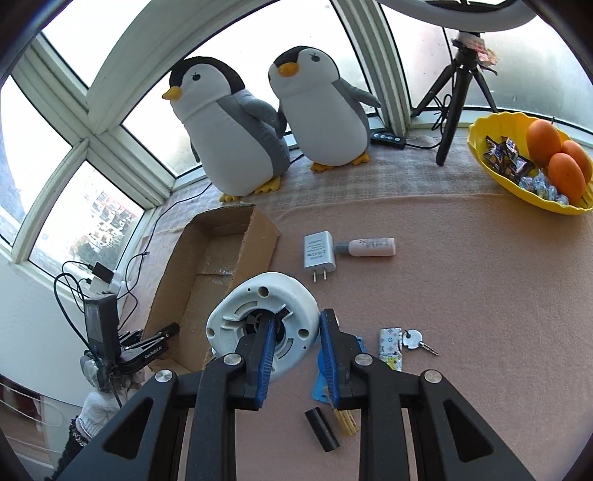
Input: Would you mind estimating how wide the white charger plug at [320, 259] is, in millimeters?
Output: I'd estimate 37 millimeters.
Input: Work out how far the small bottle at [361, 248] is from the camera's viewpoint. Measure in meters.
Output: Close to 0.257 meters.
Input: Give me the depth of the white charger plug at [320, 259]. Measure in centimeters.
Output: It's roughly 26.8 centimeters from the lens.
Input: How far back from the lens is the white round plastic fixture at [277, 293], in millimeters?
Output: Roughly 104 millimeters.
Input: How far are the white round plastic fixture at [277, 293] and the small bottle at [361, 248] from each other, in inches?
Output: I get 6.9 inches.
